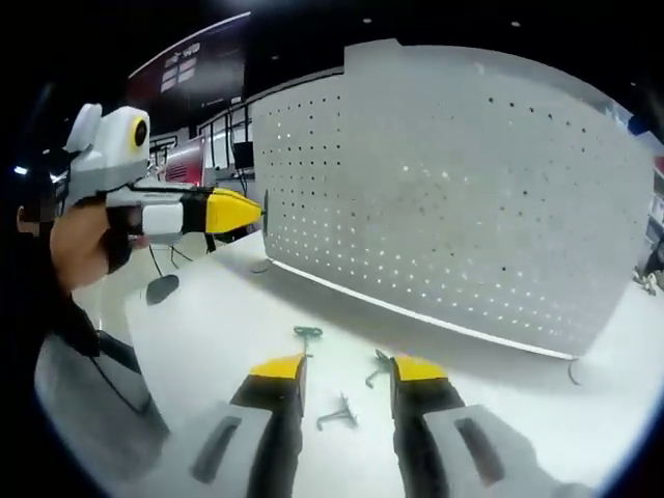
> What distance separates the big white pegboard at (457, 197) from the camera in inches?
9.3 inches
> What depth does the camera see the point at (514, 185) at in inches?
7.4 inches
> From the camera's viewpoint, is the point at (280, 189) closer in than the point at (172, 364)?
no
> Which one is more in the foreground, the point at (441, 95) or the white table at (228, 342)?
the point at (441, 95)
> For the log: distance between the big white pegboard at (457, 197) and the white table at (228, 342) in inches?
14.9 inches
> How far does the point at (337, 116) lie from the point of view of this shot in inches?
10.8 inches
